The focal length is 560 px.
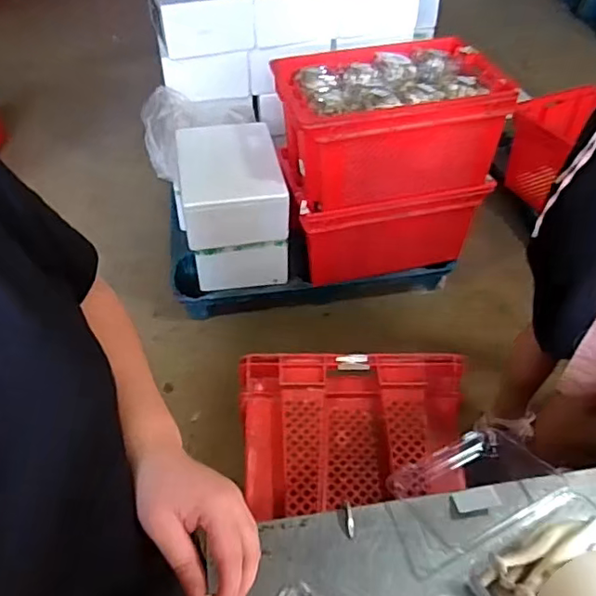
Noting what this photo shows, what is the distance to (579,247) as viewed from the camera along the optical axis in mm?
904

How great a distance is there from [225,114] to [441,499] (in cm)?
153.4

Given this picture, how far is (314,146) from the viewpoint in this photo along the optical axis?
1439mm

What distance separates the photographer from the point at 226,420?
151.3 centimetres

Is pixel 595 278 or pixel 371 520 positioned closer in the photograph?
pixel 371 520

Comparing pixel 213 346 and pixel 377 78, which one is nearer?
pixel 377 78

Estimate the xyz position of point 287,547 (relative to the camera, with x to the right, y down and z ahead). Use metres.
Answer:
(-0.012, 0.278, 0.627)

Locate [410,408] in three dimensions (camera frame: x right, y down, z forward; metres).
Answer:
(0.194, 0.189, 0.967)

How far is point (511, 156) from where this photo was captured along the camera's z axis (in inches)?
78.79

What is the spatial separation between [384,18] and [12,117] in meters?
1.594

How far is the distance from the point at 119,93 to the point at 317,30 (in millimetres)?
1142

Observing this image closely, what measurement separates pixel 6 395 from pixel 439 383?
2.684 ft

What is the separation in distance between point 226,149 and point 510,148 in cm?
103.3

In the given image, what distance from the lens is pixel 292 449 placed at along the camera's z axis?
0.927 metres

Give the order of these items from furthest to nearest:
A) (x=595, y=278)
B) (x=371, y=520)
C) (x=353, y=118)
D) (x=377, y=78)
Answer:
(x=377, y=78) > (x=353, y=118) > (x=595, y=278) > (x=371, y=520)

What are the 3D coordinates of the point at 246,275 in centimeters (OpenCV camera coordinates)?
(-15.6, -6.9, 170.3)

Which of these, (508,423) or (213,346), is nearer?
(508,423)

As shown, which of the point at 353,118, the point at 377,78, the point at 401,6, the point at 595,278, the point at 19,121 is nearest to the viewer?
the point at 595,278

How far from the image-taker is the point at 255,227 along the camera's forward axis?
1.587 meters

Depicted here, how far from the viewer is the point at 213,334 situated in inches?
72.28

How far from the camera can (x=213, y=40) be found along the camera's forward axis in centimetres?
179.3

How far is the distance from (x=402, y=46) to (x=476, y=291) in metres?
0.787

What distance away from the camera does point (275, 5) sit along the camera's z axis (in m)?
1.773
